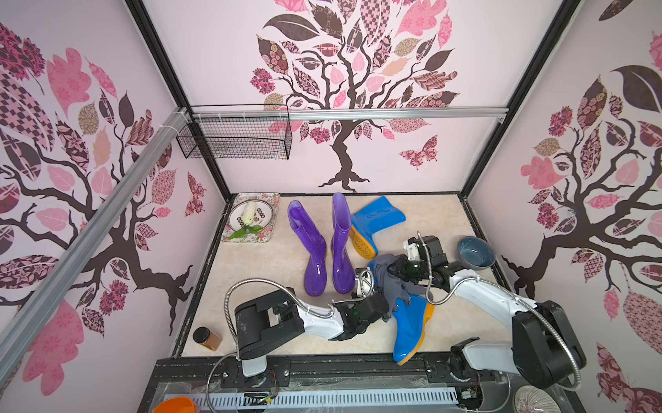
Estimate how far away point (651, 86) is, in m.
0.54
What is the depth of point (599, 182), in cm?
64.0
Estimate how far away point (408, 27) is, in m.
0.75
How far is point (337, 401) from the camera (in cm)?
70.8
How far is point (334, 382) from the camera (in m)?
0.74
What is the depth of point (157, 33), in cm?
74.1
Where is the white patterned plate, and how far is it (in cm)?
(264, 212), 114.9 cm
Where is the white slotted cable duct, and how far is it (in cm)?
(227, 403), 70.7 cm
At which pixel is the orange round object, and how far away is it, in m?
(170, 405), 0.642 m
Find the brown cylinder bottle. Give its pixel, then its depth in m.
(207, 338), 0.731 m
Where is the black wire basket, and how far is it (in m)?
(229, 139), 1.234 m
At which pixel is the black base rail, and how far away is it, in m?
(201, 375), 0.755 m
